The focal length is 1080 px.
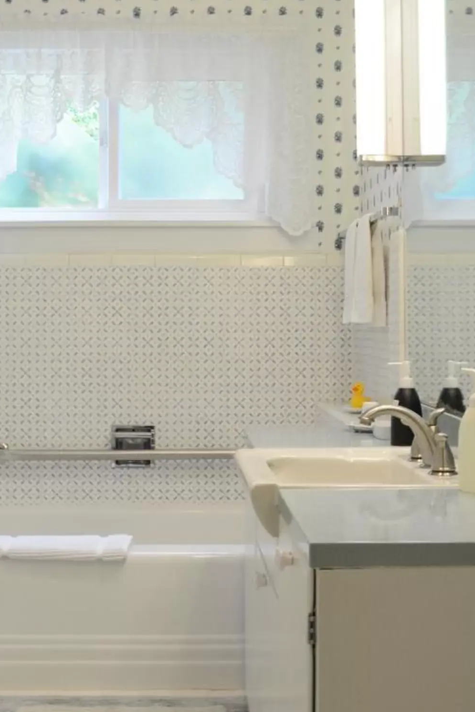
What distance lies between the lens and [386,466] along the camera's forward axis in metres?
2.46

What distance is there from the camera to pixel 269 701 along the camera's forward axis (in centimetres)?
216

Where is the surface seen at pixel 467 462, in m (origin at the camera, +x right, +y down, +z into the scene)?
(0.41, 0.19, 2.00)

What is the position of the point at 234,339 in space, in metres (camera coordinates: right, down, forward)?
(-0.01, -0.06, 4.02)

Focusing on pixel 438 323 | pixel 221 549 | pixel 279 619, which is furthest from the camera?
pixel 221 549

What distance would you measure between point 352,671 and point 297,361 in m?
2.55

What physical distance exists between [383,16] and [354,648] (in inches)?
73.6

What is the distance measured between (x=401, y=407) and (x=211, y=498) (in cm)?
193

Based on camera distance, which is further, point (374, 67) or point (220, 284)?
point (220, 284)

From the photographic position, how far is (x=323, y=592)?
60.3 inches

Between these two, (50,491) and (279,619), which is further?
(50,491)

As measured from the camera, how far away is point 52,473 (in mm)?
3993

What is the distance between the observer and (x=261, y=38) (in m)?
3.97

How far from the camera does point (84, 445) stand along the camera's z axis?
4008mm

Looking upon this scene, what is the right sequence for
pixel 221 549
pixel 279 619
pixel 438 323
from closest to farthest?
pixel 279 619, pixel 438 323, pixel 221 549

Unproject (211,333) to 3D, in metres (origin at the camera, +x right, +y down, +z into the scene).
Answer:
(-0.10, -0.08, 4.02)

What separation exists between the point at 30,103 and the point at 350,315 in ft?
4.65

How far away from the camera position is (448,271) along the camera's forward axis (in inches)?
103

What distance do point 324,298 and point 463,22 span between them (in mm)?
1760

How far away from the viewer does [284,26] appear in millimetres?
3967

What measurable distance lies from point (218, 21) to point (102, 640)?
7.31 ft

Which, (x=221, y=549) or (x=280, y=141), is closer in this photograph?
(x=221, y=549)

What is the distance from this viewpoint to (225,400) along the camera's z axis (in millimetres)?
4029
